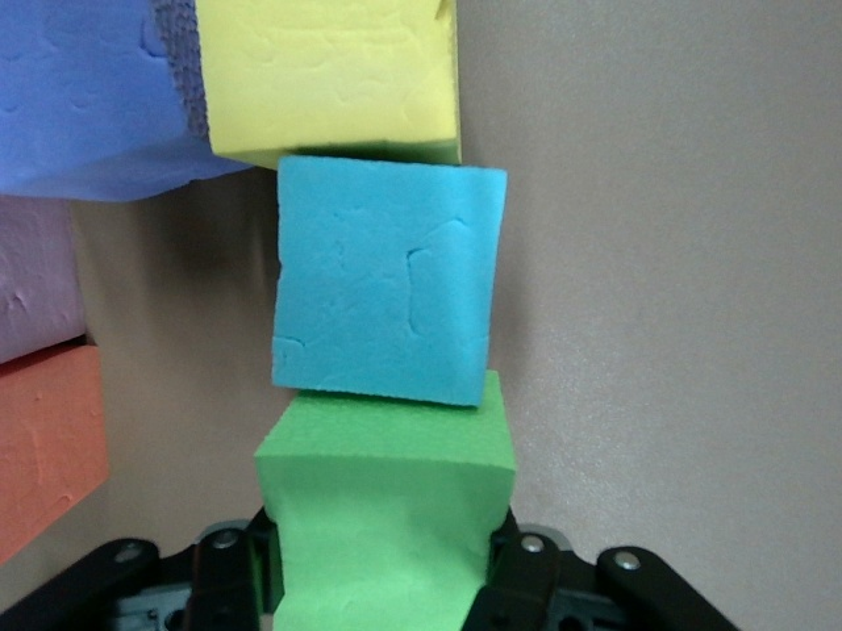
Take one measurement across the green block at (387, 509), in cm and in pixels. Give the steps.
Physical span ~ 5.7 cm
Opposite edges: (276, 521), (510, 496)
Span in pixels = sqrt((510 - 276)**2 + (521 - 496)**2) = 235 px
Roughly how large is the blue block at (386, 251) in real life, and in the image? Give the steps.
Physical span ~ 6.0 cm
Opposite edges: (375, 394), (393, 163)
Span in pixels = sqrt((393 - 375)**2 + (394 - 163)**2) = 232 px
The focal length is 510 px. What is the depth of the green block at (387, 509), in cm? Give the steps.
Depth = focal length * physical span / span in pixels = 510 * 5.7 / 235 = 12.4 cm
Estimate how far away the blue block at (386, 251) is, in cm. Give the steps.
Depth = focal length * physical span / span in pixels = 510 * 6.0 / 232 = 13.2 cm
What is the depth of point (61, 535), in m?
0.225
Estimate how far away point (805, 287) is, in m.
0.177
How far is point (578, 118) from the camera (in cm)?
17.3
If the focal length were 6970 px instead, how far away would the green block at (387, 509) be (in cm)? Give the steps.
Depth = focal length * physical span / span in pixels = 6970 * 5.7 / 235 = 169.1 cm
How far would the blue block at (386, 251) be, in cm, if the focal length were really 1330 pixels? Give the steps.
Depth = focal length * physical span / span in pixels = 1330 * 6.0 / 232 = 34.4 cm
